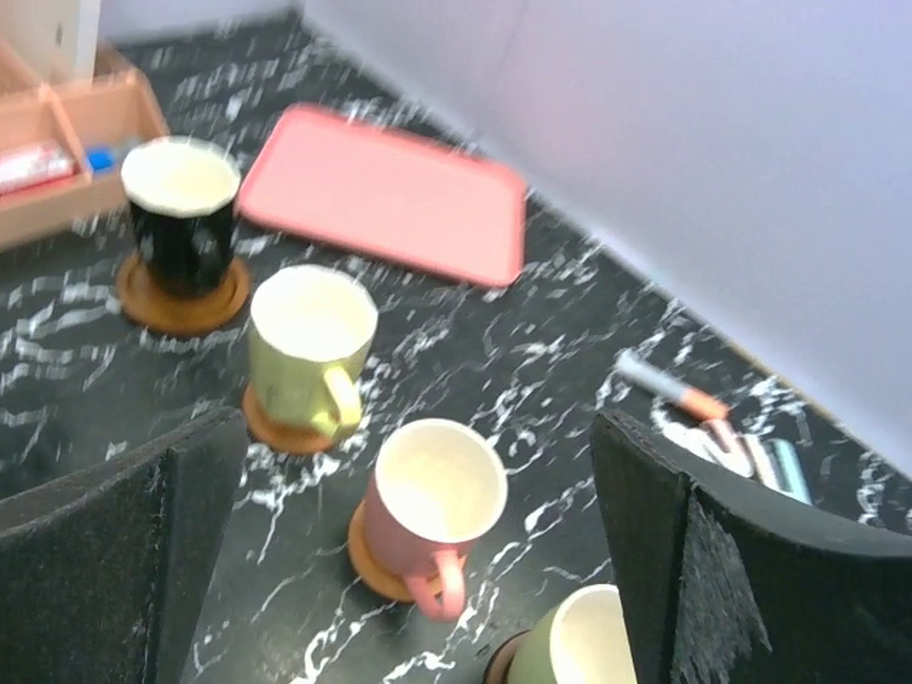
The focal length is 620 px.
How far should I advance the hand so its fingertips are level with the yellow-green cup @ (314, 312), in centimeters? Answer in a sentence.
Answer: Projected onto the approach axis, the distance from the fingertips to the yellow-green cup @ (314, 312) comes to 21.2 centimeters.
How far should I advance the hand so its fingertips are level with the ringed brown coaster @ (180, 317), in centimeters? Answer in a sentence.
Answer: Projected onto the approach axis, the distance from the fingertips to the ringed brown coaster @ (180, 317) comes to 27.5 centimeters.
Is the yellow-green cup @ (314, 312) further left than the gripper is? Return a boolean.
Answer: true
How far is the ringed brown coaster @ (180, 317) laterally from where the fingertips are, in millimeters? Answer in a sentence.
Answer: I need to move sideways to line up with the ringed brown coaster @ (180, 317), and the move is 214 millimeters to the left.
